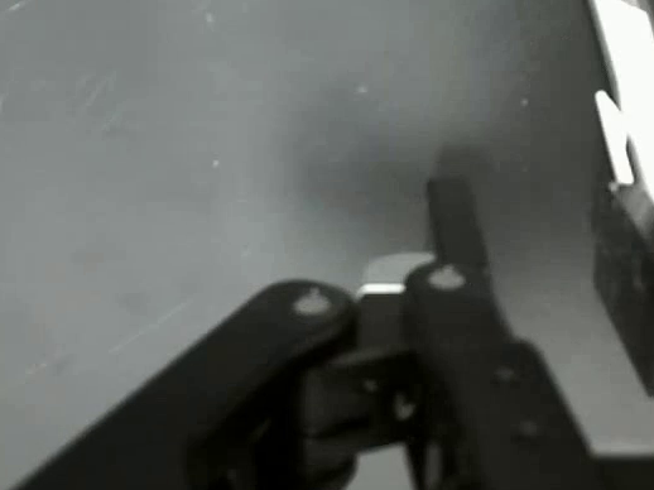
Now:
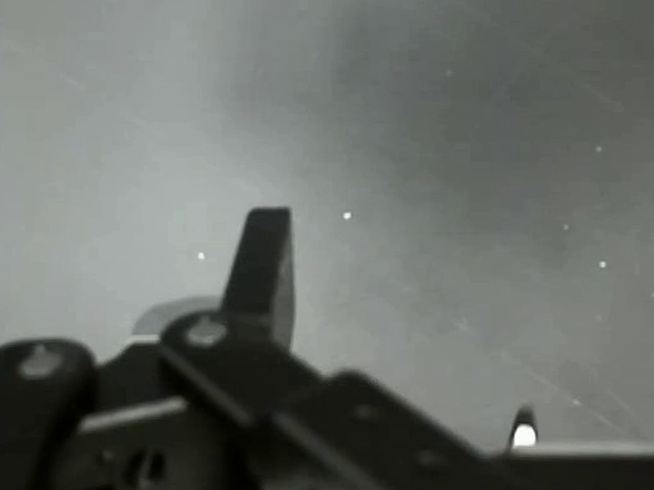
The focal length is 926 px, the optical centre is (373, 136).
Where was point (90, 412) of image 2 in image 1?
on the gripper
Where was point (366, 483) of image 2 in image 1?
on the gripper
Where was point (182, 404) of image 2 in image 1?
on the gripper
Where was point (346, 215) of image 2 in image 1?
out of view
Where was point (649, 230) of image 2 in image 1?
out of view
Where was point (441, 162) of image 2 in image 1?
out of view
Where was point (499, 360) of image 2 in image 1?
out of view
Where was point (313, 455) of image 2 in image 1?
on the gripper
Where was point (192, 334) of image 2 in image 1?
on the gripper
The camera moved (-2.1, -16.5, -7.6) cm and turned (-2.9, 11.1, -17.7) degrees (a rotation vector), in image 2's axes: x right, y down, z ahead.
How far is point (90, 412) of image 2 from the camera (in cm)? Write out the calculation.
Match in image 1: it moves with the camera, so can't triangulate
Estimated depth ≈ 10.6 cm
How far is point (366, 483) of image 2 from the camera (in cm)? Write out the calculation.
Match in image 1: it moves with the camera, so can't triangulate
Estimated depth ≈ 8.3 cm
